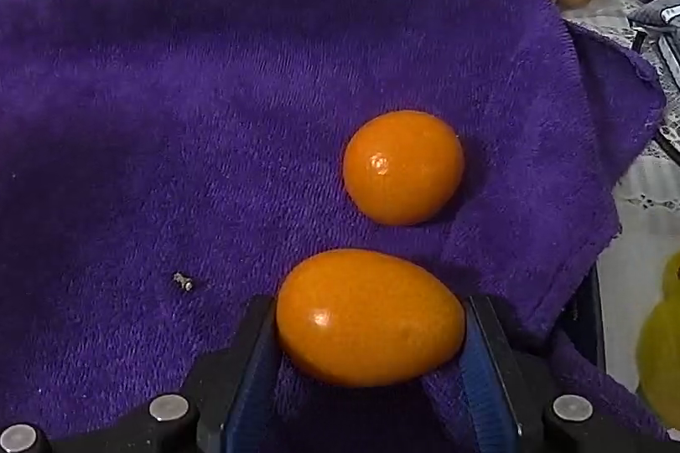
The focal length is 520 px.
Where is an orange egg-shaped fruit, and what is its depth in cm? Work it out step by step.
Position in the image: (361, 318)
Opposite edges: (276, 317), (464, 317)
Apparent size = 464 - 276 = 188 px
Real size ~ 4.0 cm
Depth = focal length * real size / apparent size = 520 * 4.0 / 188 = 11.1 cm
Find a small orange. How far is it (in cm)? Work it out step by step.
Position in the image: (403, 163)
Opposite edges: (343, 168), (464, 168)
Apparent size = 464 - 343 = 121 px
Real size ~ 3.2 cm
Depth = focal length * real size / apparent size = 520 * 3.2 / 121 = 13.8 cm
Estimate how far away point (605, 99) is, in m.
0.168
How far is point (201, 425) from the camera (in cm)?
7.3
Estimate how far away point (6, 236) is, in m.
0.146
